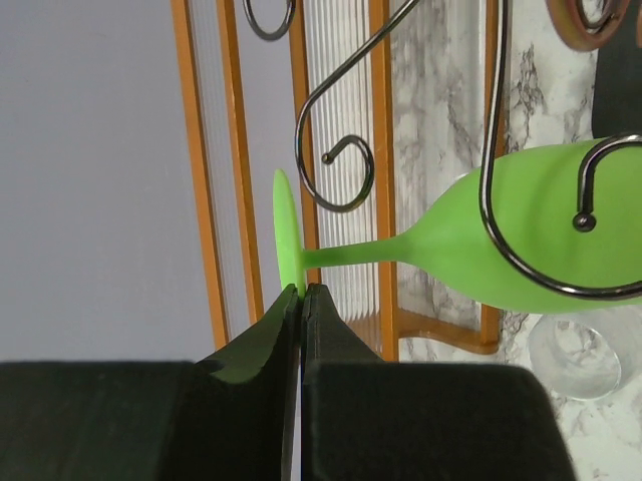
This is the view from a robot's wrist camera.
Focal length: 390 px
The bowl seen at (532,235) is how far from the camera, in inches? Roughly 5.8 in
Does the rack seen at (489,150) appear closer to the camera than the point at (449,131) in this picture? Yes
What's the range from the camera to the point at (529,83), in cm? Roughly 41.3 cm
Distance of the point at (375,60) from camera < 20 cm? No
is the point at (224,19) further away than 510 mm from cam No
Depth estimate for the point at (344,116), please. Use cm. Roughly 62.5 cm
